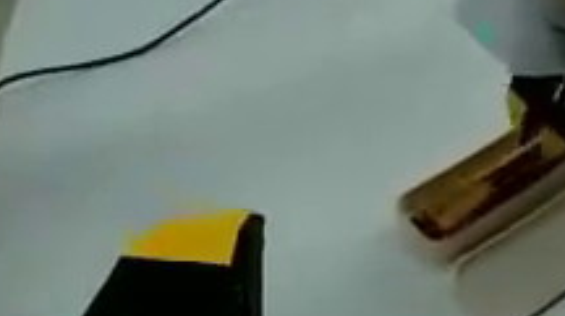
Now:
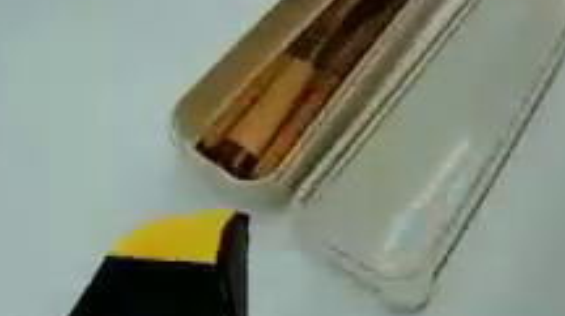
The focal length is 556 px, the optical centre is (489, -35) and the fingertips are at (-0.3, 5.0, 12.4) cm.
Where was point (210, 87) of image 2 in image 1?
[426, 190]
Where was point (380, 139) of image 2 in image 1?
[530, 236]
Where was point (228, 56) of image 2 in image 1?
[441, 175]
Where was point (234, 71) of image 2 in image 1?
[443, 185]
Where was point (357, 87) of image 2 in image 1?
[523, 202]
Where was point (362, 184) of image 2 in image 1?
[508, 260]
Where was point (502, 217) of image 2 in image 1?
out of view
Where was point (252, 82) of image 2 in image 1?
[453, 191]
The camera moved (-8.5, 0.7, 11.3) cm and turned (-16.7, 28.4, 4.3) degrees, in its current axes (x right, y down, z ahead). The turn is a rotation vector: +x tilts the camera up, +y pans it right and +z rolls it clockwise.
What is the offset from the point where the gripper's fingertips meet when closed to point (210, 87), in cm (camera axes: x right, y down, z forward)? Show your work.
In image 1: (426, 190)
Lens distortion: too large to triangulate
Depth ≈ 19.3 cm
Right of the camera ≈ -10.8 cm
Down from the camera ≈ 4.7 cm
Offset = (right, down, depth) - fingertips = (-10.8, 4.7, 19.3) - (-0.3, 5.0, 12.4) = (-10.5, -0.3, 6.9) cm
Between the fingers? no
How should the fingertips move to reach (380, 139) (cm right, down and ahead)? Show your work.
In image 1: (530, 236)
Lens distortion: too large to triangulate
Depth ≈ 21.2 cm
Right of the camera ≈ -4.4 cm
Down from the camera ≈ 7.0 cm
Offset = (right, down, depth) - fingertips = (-4.4, 7.0, 21.2) - (-0.3, 5.0, 12.4) = (-4.1, 2.0, 8.8) cm
Between the fingers? no
